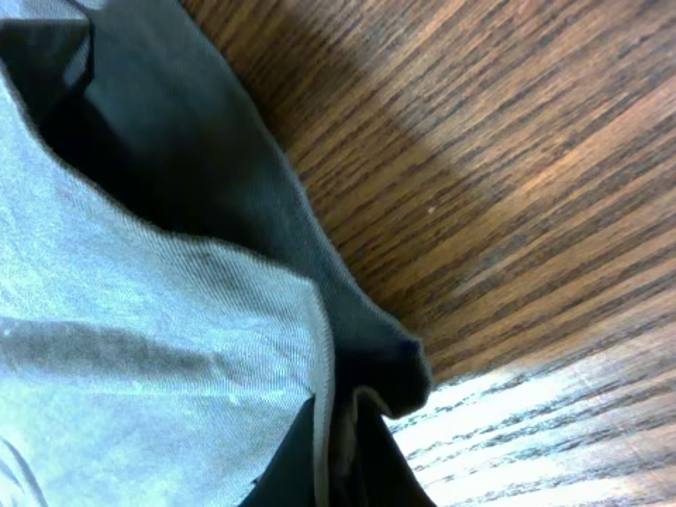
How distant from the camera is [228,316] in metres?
0.09

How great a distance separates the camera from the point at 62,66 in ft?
0.28

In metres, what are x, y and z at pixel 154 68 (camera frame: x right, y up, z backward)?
(-0.032, 0.032, -0.078)

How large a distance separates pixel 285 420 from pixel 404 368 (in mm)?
34

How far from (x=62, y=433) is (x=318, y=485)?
0.13m

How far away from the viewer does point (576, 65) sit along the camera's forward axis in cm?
5.9

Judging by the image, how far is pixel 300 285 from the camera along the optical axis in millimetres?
85

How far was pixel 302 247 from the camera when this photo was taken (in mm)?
84

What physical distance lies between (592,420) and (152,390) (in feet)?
0.33

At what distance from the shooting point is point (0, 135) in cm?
10.1

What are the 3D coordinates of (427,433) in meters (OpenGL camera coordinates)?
(0.019, -0.038, -0.098)

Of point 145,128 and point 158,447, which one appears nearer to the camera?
point 145,128

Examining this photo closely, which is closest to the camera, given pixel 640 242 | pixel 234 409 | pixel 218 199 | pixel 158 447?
pixel 640 242

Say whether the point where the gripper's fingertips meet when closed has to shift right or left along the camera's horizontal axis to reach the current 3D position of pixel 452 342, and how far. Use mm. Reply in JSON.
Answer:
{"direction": "right", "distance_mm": 22}

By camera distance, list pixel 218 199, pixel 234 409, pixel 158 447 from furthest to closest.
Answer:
pixel 158 447 → pixel 234 409 → pixel 218 199

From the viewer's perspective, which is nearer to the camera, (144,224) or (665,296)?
(665,296)

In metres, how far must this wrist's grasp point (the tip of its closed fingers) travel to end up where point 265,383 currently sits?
0.02

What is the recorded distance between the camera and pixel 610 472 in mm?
85

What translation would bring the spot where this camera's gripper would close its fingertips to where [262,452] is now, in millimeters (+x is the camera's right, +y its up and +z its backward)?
(-18, -15, -19)

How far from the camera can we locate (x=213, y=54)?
73 millimetres

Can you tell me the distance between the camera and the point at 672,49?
55 millimetres

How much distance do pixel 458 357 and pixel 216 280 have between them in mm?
49

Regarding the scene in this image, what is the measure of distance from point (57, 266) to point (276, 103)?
2.88 inches

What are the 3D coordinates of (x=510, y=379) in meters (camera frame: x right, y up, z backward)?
(0.032, -0.023, -0.084)

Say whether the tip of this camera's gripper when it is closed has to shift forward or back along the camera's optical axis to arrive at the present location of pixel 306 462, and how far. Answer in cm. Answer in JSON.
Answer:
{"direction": "back", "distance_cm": 3.1}

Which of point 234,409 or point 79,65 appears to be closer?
point 79,65

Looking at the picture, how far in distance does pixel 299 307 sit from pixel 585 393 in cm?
5.3
